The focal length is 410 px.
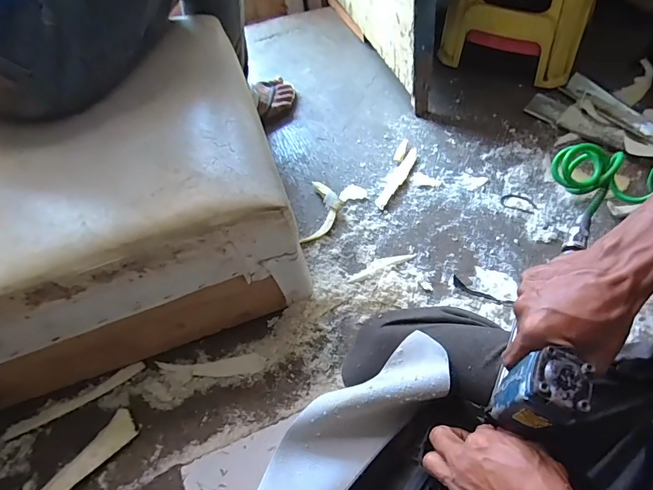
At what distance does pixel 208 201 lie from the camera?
587 mm

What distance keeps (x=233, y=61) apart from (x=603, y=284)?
0.78 m

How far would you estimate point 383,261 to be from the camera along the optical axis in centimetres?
83.8

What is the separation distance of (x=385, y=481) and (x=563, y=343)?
0.650ft

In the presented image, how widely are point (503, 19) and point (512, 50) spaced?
7.9cm

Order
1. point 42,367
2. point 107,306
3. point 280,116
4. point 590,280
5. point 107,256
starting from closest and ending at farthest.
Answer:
point 590,280
point 107,256
point 107,306
point 42,367
point 280,116

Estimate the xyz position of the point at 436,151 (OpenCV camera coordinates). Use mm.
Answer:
(273, -223, 1002)

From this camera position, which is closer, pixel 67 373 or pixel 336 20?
pixel 67 373

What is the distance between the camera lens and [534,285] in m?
0.34

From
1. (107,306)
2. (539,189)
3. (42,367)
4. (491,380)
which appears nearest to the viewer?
(491,380)

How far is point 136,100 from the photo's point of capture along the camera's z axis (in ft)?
2.42

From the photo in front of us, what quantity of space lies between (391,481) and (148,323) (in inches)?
19.63

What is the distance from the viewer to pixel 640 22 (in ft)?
3.79

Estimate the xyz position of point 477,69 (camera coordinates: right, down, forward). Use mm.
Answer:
(432, -492, 1171)

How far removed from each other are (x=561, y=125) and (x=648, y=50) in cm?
46.9

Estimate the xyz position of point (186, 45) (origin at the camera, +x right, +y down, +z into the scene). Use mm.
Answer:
(-234, -342, 807)

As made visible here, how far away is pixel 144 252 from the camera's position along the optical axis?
1.928ft

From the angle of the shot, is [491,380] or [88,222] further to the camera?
[88,222]

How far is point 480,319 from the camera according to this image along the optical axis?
48.0 centimetres

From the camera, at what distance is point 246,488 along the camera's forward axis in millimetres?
626

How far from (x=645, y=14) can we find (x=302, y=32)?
1009mm

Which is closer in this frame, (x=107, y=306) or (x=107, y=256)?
(x=107, y=256)

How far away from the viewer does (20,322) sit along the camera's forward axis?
2.024 feet
